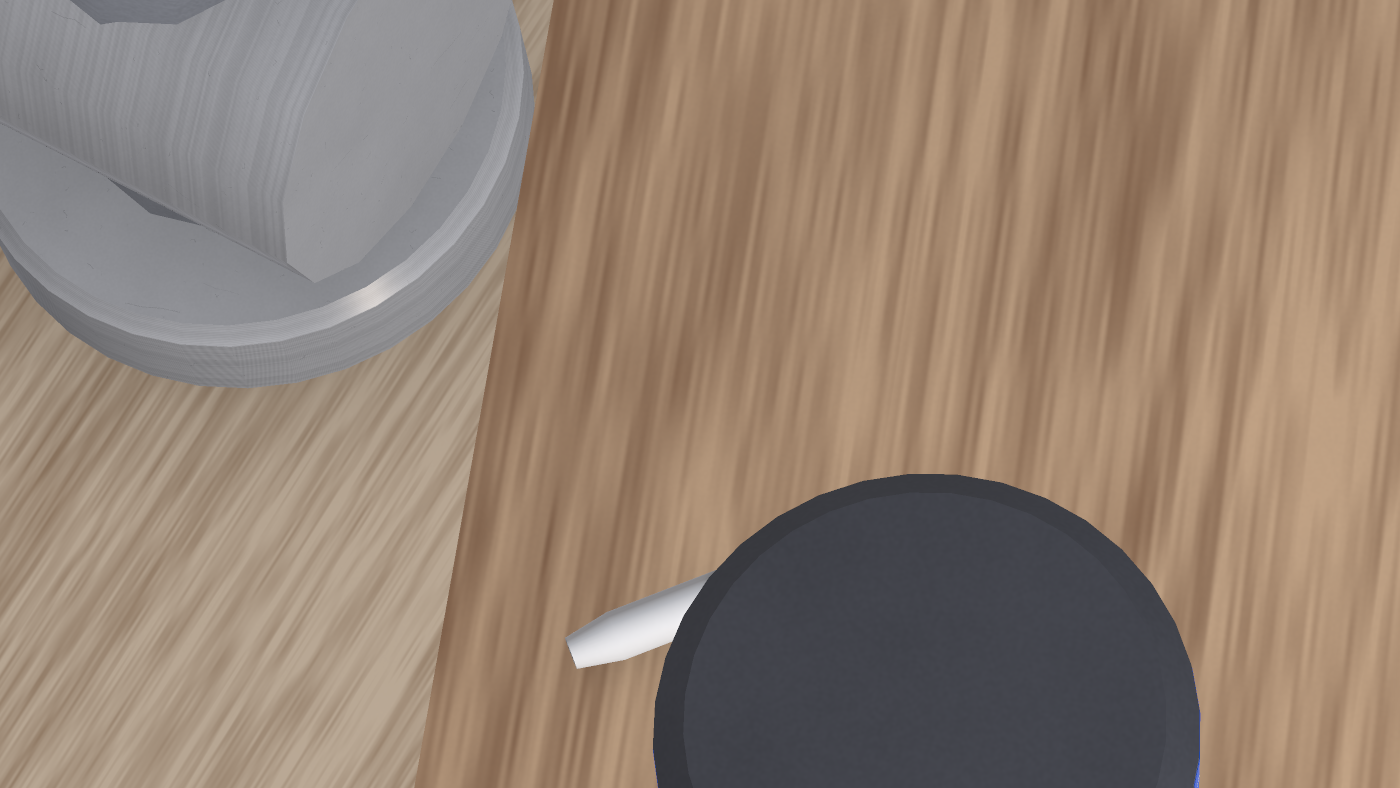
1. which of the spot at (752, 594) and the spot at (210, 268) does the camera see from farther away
My answer is the spot at (210, 268).
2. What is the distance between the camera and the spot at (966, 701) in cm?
Approximately 62.1 cm.
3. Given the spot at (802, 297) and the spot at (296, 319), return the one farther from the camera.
It would be the spot at (296, 319).
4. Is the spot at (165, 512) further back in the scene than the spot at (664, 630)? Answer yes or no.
yes
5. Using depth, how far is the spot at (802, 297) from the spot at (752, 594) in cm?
Straight line: 15.2 cm.
